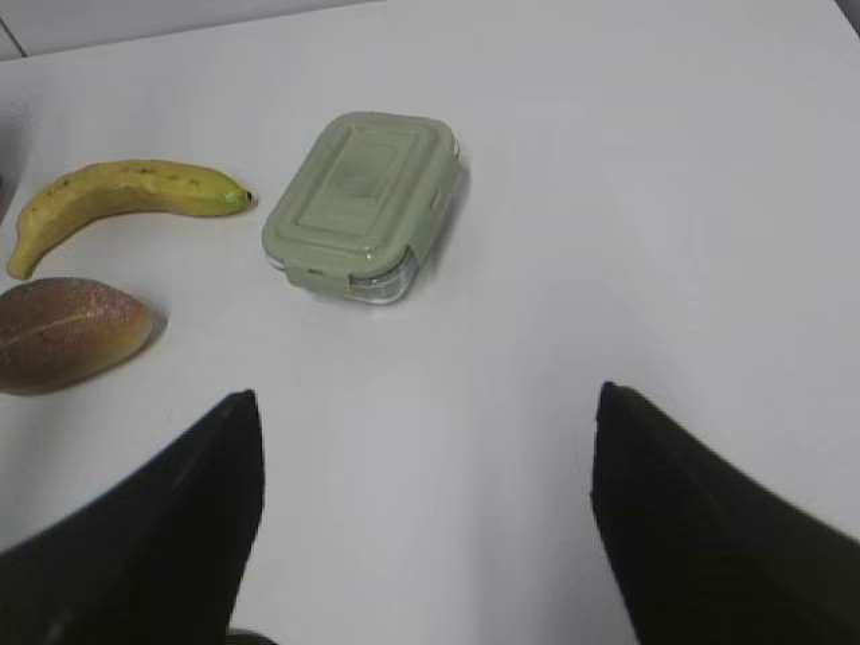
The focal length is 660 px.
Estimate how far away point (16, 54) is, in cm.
71.7
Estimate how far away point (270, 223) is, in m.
0.423
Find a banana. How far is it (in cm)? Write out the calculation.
Location: (128, 195)
Endpoints: (16, 234), (220, 172)
Span in the image = sqrt((220 - 16)^2 + (234 - 172)^2) = 213 px
Real span: about 16.6 cm
Depth = focal length * real span / span in the image = 660 * 16.6 / 213 = 51.4 cm
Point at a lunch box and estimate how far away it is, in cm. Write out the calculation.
Location: (360, 202)
Endpoints: (299, 169), (436, 238)
Span in the image = sqrt((436 - 299)^2 + (238 - 169)^2) = 153 px
Real span: about 10.6 cm
Depth = focal length * real span / span in the image = 660 * 10.6 / 153 = 45.7 cm
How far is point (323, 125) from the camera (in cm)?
56.1
